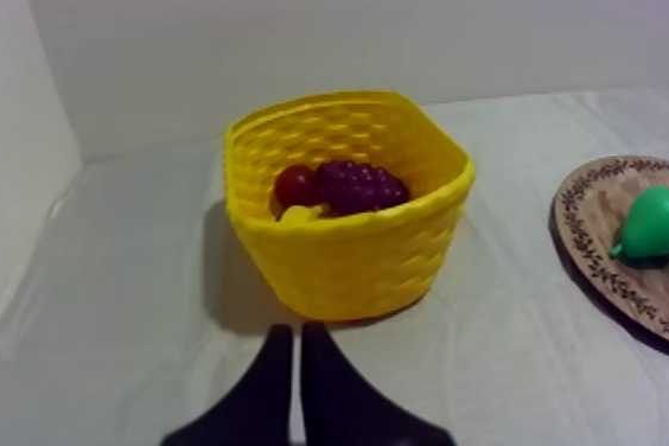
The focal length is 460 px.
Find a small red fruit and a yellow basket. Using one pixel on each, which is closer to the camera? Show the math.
Small red fruit: at (298, 192), depth ≈ 47.1 cm
Yellow basket: at (348, 267), depth ≈ 31.2 cm
Depths: 31.2 < 47.1
Closer to the camera: yellow basket
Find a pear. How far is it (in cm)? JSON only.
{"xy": [652, 236], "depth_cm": 31.5}
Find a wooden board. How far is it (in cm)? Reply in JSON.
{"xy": [641, 287], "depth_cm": 30.7}
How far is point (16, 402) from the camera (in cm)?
34.0
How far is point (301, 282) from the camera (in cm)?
33.0
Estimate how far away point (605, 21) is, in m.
0.574
